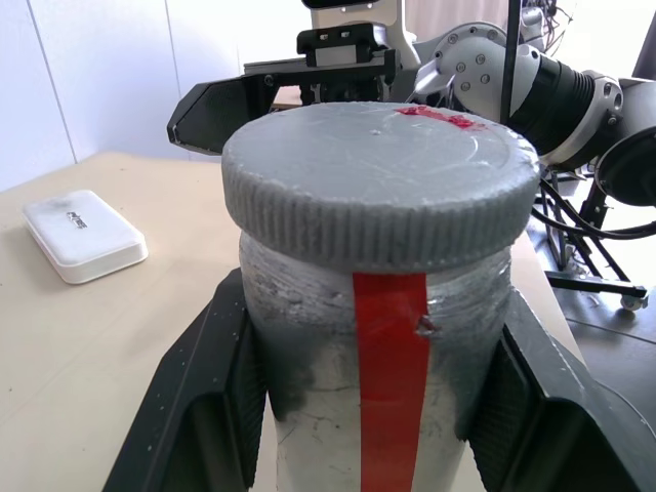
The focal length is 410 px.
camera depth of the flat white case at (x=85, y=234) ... 39.7cm
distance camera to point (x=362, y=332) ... 5.8cm
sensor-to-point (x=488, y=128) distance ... 7.0cm
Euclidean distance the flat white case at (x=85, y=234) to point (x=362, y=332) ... 42.0cm
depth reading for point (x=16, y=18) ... 58.6cm
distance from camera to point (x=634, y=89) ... 24.6cm
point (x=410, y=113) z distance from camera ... 7.7cm
